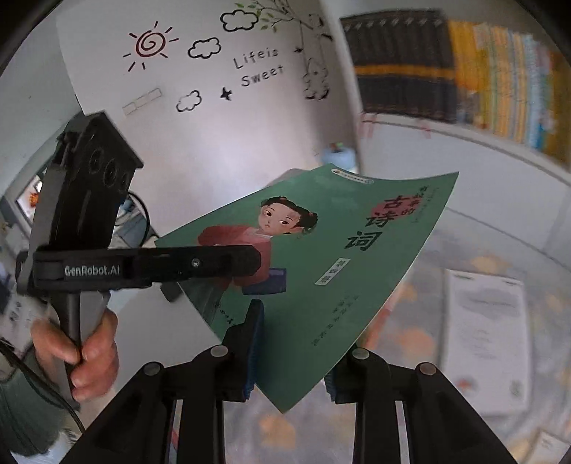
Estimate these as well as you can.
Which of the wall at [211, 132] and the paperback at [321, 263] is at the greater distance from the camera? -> the wall
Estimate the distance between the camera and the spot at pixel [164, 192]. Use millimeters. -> around 1287 mm
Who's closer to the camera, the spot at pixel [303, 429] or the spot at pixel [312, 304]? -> the spot at pixel [312, 304]
